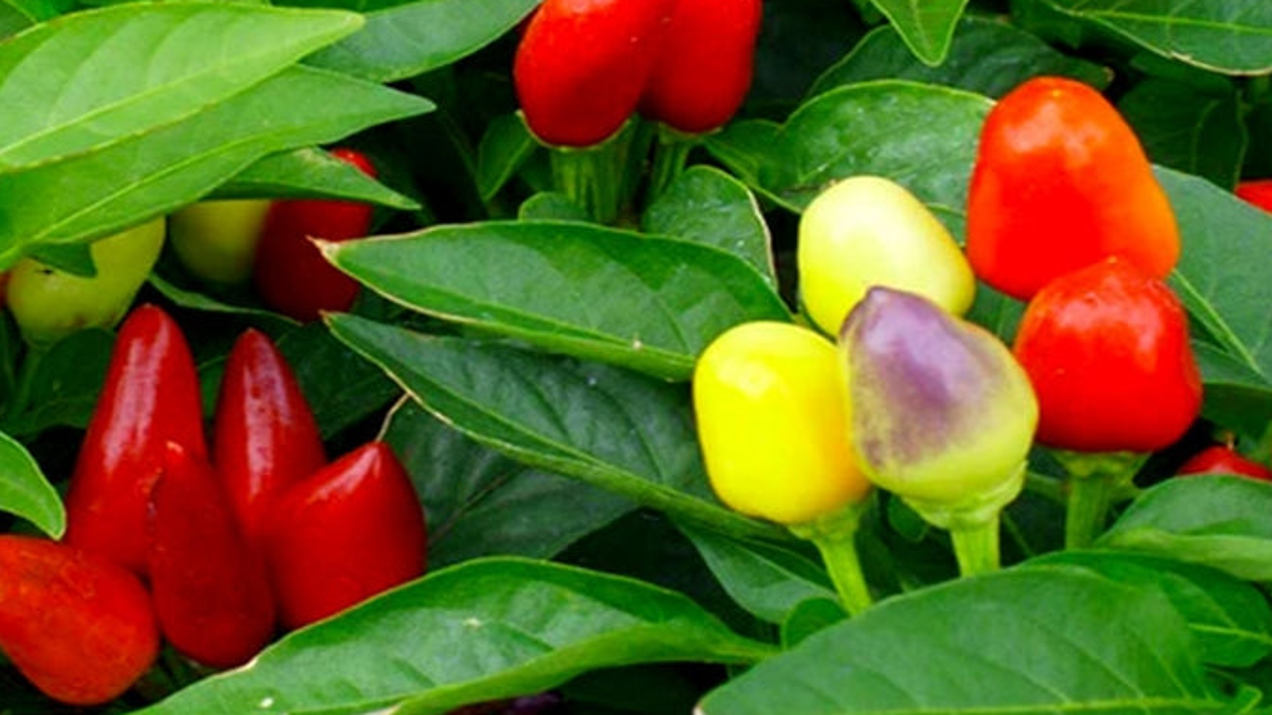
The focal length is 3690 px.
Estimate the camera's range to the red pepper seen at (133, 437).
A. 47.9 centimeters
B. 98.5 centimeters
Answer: A
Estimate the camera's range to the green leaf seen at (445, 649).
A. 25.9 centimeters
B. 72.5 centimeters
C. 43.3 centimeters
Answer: C
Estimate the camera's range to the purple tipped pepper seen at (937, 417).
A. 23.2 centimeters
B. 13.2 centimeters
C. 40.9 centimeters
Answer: C
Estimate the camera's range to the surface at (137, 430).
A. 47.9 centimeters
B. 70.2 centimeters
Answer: A
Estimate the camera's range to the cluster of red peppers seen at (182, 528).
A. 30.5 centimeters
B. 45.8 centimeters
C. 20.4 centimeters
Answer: B
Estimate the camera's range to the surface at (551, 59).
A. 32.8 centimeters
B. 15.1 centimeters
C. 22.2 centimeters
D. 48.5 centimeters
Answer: D
